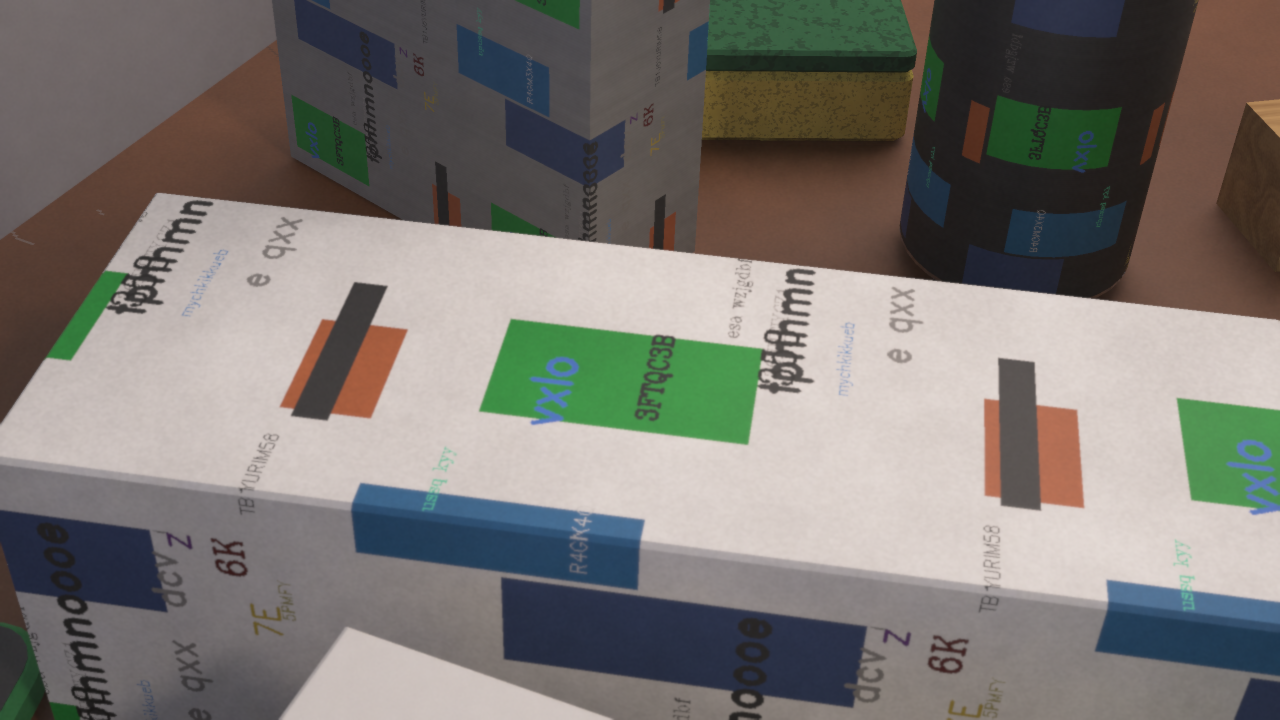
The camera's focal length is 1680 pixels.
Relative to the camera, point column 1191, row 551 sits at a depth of 9.1 inches.
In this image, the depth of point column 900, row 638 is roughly 9.1 inches.
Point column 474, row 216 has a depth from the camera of 14.8 inches.
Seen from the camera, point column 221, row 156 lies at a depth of 16.4 inches.
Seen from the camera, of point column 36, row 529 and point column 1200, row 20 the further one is point column 1200, row 20.
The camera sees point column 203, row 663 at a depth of 10.2 inches.
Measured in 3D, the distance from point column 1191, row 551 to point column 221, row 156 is 10.6 inches.
